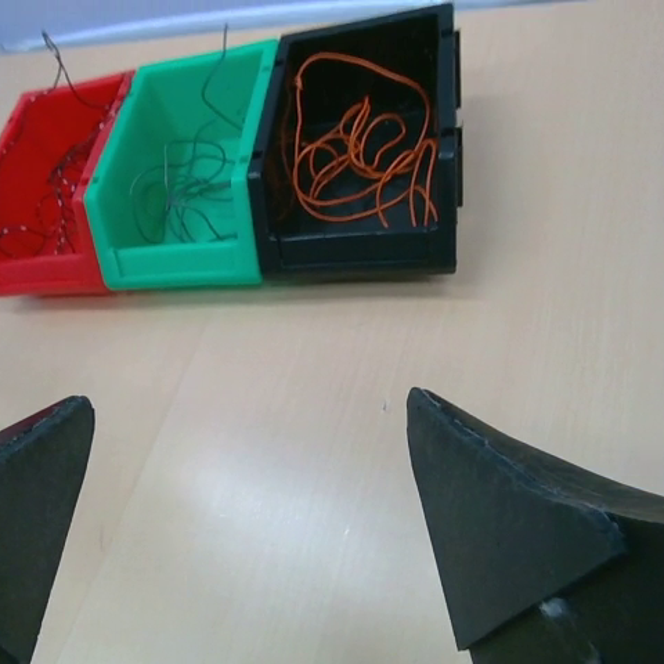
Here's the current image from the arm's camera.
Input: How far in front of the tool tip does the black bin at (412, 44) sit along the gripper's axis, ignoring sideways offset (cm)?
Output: The black bin at (412, 44): 31.4 centimetres.
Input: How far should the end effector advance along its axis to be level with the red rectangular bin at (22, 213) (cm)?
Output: 29.0 centimetres from the fingertips.
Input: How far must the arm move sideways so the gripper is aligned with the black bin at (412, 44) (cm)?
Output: Looks like 10.8 centimetres to the right.
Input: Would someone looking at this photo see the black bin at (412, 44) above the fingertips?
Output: Yes.
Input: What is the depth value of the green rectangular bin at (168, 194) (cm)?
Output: Estimated at 45.2 centimetres.
